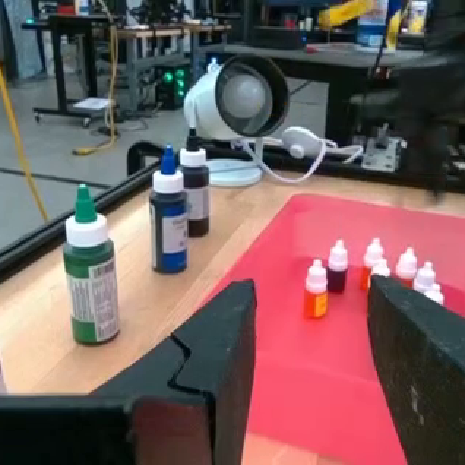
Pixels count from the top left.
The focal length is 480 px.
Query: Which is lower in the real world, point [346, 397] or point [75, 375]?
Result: Point [75, 375].
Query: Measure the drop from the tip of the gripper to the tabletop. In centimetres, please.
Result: About 18.0 cm.
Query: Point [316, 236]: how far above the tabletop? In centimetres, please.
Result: About 2.6 cm.
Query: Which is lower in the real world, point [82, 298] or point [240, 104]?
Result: Point [82, 298].
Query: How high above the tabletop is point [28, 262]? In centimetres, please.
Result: About 0.0 cm.
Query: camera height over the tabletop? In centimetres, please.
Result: About 24.1 cm.
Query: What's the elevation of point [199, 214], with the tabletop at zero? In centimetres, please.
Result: About 2.7 cm.
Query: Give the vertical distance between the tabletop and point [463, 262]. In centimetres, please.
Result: About 3.1 cm.
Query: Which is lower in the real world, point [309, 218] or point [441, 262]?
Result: Point [441, 262].
